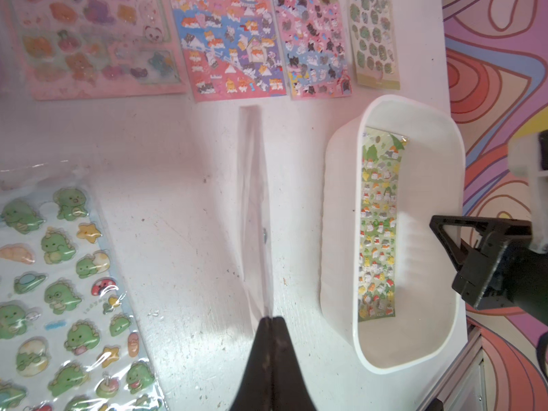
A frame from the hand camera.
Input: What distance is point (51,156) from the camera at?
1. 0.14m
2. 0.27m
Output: 1
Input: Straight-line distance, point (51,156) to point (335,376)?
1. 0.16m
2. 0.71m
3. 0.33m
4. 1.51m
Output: 3
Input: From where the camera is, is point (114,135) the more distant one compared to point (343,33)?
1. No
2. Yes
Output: 1
